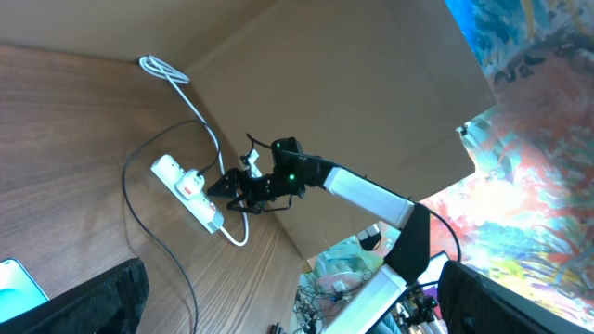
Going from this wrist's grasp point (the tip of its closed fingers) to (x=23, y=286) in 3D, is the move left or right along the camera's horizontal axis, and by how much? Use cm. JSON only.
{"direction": "left", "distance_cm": 30.6}

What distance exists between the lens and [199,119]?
922 mm

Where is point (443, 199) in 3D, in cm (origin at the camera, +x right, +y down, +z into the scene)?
(118.7, 26.4, 244.2)

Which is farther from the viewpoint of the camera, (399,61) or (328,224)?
(328,224)

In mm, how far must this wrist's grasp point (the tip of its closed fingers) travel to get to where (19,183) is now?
469

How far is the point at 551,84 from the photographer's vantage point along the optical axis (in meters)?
2.10

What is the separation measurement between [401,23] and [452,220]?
2.06m

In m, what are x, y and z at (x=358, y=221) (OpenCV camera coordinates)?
(0.209, 0.183, 1.028)

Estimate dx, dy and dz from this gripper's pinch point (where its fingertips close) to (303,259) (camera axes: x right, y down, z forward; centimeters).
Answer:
(2.4, 29.6, 98.6)

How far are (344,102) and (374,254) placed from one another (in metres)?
1.96

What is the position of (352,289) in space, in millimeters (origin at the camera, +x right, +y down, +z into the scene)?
(489, 1088, 2685)

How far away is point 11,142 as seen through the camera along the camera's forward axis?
16.04 inches

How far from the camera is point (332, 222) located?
40.79 inches

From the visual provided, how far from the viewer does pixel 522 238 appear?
7.868 ft

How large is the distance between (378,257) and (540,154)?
4.813ft

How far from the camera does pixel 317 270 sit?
2.74m

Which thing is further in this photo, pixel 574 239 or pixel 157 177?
pixel 574 239

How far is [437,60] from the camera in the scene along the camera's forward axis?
0.87 metres

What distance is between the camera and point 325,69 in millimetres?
928

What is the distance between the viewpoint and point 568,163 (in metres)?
2.20

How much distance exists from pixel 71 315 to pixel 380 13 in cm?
98.1

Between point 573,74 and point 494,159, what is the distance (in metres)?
0.74

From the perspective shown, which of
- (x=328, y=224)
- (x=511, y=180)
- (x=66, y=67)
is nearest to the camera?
(x=66, y=67)

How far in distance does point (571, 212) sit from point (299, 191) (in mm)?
2655

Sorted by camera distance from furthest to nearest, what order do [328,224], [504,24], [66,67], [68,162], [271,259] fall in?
[504,24] → [328,224] → [271,259] → [66,67] → [68,162]

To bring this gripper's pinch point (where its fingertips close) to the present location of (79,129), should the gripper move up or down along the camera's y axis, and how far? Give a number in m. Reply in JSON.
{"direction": "up", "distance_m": 0.100}

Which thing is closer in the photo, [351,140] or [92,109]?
[92,109]
